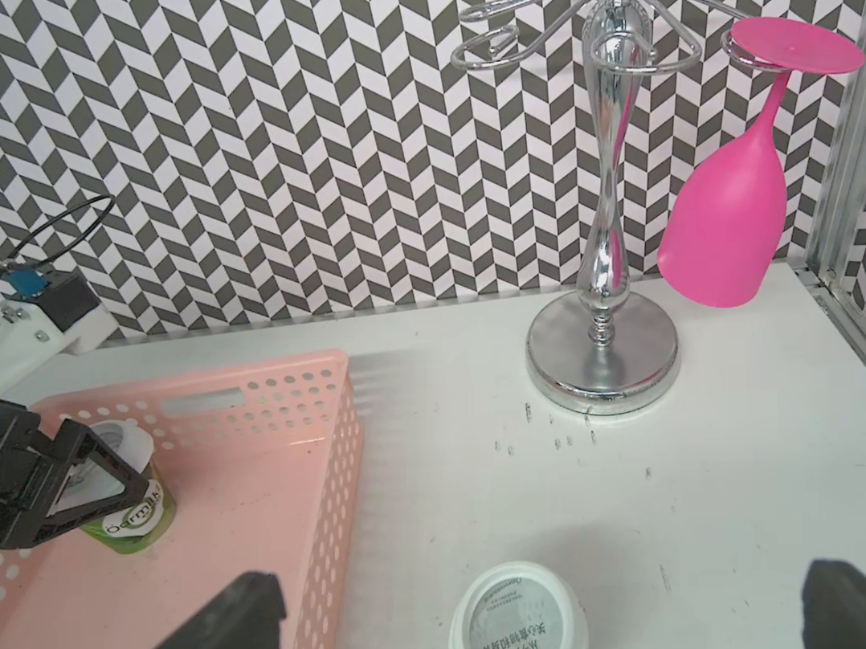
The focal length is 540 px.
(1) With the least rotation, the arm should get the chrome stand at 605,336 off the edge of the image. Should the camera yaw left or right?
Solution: left
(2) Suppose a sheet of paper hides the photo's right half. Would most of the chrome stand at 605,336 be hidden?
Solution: yes
